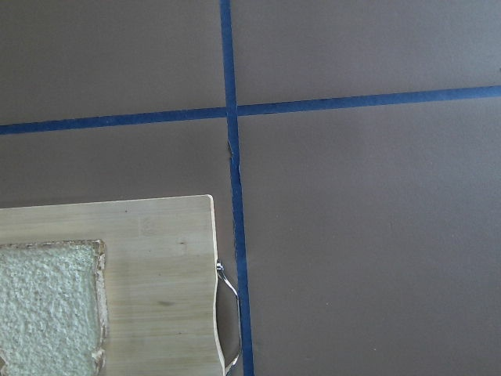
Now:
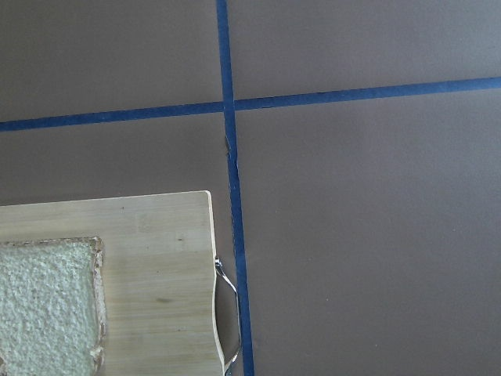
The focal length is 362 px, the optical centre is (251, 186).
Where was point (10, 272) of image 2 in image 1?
[13, 274]
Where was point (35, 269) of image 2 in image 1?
[38, 271]
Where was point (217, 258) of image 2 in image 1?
[218, 261]
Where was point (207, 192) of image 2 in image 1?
[210, 196]
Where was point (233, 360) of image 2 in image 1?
[234, 363]
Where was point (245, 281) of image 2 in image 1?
[246, 285]
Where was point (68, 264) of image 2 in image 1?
[71, 266]
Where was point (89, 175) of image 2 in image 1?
[92, 179]
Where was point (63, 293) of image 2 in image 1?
[66, 295]
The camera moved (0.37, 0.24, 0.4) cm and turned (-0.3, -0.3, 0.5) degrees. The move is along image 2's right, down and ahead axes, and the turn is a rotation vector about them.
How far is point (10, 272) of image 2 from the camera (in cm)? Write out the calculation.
Same point in image 1: (13, 274)
Lens distortion: small
Without the rotation = (13, 274) rotated by (0.3, 0.3, -0.5) degrees = (17, 274)
Shift in x = 17 − 10 = 7 px, too small to triangulate
Estimated depth ≈ 34.0 cm
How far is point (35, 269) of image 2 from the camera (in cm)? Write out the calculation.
Same point in image 1: (38, 271)
Lens distortion: small
Without the rotation = (38, 271) rotated by (0.3, 0.3, -0.5) degrees = (42, 271)
Shift in x = 42 − 35 = 7 px, too small to triangulate
Estimated depth ≈ 33.8 cm
